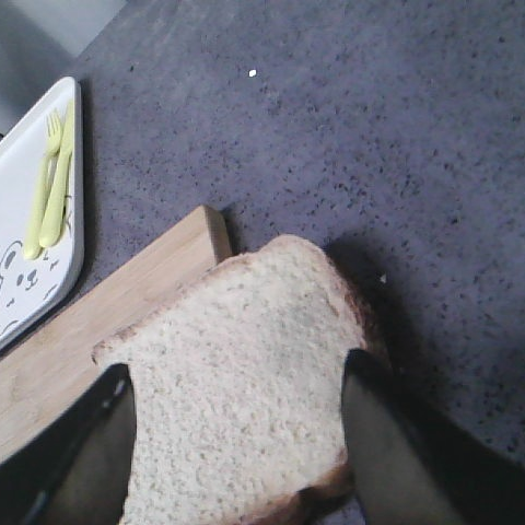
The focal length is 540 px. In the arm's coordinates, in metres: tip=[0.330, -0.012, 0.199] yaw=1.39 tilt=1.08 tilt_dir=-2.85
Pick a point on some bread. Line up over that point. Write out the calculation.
Bread: at (236, 363)
Going straight down, the gripper lands at: (435, 459)
Offset right in the picture ≈ -0.057 m
Offset up in the picture ≈ 0.037 m
Picture right, in the arm's axes = (cos(yaw), sin(yaw)) = (cos(1.39), sin(1.39)) = (0.180, 0.984)
Picture up, in the arm's axes = (-sin(yaw), cos(yaw)) = (-0.984, 0.180)
Move = offset right · picture right + offset up · picture up = -0.057 · (0.180, 0.984) + 0.037 · (-0.984, 0.180) = (-0.047, -0.049) m
New position = tip + move = (0.330, -0.012) + (-0.047, -0.049) = (0.283, -0.061) m
Distance to move = √((-0.047)² + (-0.049)²) = 0.068 m
Lined up to begin with (within 0.02 m)? 0.068 ≥ 0.02, so no
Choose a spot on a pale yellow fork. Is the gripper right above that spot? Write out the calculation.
Pale yellow fork: at (54, 126)
Going straight down, the gripper lands at: (435, 459)
Offset right in the picture ≈ -0.290 m
Offset up in the picture ≈ 0.327 m
Picture right, in the arm's axes = (cos(yaw), sin(yaw)) = (cos(1.39), sin(1.39)) = (0.180, 0.984)
Picture up, in the arm's axes = (-sin(yaw), cos(yaw)) = (-0.984, 0.180)
Move = offset right · picture right + offset up · picture up = -0.290 · (0.180, 0.984) + 0.327 · (-0.984, 0.180) = (-0.374, -0.227) m
New position = tip + move = (0.330, -0.012) + (-0.374, -0.227) = (-0.044, -0.239) m
Distance to move = √((-0.374)² + (-0.227)²) = 0.437 m
Lined up (within 0.02 m)? 0.437 ≥ 0.02, so no
